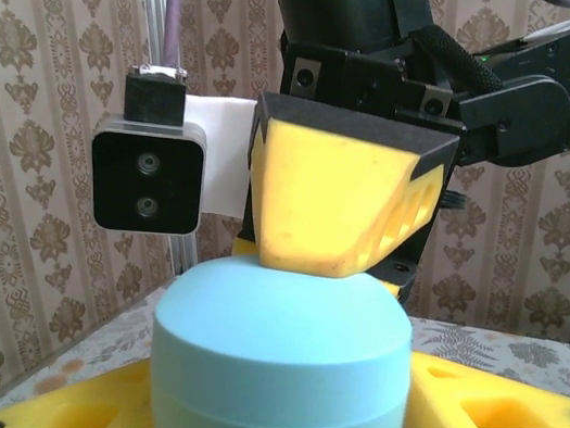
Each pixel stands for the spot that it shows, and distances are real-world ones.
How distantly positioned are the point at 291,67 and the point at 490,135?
0.112 metres

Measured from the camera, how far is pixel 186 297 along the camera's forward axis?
0.065 metres

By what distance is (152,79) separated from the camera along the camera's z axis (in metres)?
0.158

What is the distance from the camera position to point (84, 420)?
66mm

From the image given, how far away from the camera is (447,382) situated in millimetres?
71

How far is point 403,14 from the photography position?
0.203 meters

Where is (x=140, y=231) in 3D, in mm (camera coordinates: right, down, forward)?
(-58, 7, 168)

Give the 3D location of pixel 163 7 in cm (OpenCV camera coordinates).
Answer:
(-22.0, -37.3, 75.7)

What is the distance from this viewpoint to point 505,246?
663 mm

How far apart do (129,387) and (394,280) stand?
101 mm

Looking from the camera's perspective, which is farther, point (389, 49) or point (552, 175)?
point (552, 175)

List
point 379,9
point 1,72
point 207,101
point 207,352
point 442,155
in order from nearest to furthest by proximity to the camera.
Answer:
point 207,352, point 442,155, point 207,101, point 379,9, point 1,72

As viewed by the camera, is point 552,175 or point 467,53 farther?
point 552,175

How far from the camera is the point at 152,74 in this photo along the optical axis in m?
0.165

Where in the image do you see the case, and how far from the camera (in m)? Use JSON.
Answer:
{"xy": [281, 336], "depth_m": 0.055}

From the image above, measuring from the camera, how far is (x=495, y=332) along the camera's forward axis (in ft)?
2.093

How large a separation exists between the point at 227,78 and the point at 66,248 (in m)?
0.397
